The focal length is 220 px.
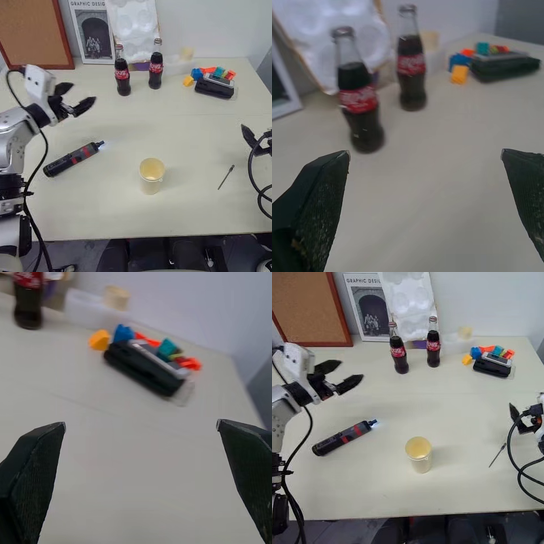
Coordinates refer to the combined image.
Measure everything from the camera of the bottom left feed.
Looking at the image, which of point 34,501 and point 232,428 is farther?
point 232,428

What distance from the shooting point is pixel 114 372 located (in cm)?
40.7

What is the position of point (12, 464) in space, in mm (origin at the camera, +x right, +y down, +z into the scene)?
(-36, 16, 62)

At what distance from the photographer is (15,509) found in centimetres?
5.6

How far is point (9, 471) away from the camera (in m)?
0.060

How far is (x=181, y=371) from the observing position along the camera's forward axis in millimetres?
444

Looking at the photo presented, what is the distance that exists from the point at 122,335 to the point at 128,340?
0.020 metres

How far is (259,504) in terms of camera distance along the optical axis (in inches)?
2.96

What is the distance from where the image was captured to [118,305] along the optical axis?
507 millimetres

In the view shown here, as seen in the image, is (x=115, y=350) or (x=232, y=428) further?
(x=115, y=350)

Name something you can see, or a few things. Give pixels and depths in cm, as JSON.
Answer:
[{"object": "black tray", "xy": [146, 369], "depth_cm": 39.8}]

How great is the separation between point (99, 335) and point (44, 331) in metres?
0.109

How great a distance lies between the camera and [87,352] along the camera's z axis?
0.427 meters

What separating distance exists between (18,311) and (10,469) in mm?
441

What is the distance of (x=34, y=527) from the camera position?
6.7 cm

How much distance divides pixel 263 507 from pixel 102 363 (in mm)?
376

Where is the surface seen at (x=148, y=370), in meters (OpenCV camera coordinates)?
(0.022, -0.066, 0.397)

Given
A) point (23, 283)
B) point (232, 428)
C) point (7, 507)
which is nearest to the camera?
point (7, 507)
